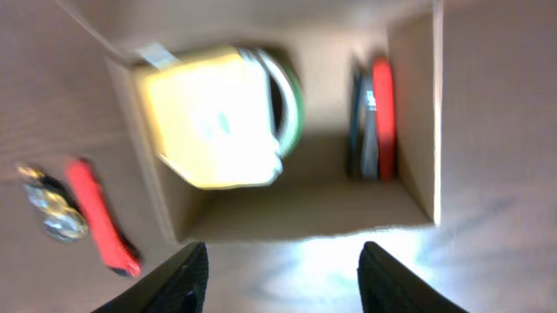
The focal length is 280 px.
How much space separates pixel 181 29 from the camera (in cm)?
17.2

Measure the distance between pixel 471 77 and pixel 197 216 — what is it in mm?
263

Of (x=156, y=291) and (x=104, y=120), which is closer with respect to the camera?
(x=156, y=291)

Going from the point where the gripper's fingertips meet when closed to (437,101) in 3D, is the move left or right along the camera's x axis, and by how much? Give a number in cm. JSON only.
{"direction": "right", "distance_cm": 9.4}

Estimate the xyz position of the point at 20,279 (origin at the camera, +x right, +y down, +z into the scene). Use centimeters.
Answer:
(-35.3, 16.7, 38.2)

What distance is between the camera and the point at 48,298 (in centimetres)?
38.6

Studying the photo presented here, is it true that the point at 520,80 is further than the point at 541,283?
No

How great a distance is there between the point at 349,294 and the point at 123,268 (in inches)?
10.53

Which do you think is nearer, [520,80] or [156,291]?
[156,291]

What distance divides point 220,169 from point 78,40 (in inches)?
8.68

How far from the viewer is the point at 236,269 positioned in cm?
33.2

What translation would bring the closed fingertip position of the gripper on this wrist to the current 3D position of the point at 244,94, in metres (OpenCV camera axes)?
(-0.021, -0.071, 0.075)

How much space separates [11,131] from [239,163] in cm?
30.9

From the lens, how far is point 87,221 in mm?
338

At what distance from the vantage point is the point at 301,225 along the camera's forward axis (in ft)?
0.690

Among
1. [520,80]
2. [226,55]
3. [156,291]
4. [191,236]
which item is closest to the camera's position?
[156,291]

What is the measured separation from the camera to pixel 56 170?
32.3cm

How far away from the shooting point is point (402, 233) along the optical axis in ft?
0.963

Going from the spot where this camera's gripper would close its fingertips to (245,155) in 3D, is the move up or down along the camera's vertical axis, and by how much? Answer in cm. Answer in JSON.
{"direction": "up", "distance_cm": 3.5}

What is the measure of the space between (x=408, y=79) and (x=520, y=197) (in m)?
0.178

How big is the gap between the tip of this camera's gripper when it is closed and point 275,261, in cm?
24.2

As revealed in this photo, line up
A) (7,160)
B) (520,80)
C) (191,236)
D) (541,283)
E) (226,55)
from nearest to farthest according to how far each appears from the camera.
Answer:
(226,55), (191,236), (520,80), (541,283), (7,160)

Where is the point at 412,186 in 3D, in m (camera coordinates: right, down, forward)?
(0.103, 0.023, 0.220)

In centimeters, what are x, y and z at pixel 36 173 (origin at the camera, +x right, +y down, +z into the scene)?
(-28.2, 1.9, 32.4)

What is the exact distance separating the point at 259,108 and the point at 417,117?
0.360 ft

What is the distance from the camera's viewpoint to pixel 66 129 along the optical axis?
30.6 centimetres

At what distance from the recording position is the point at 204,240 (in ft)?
0.678
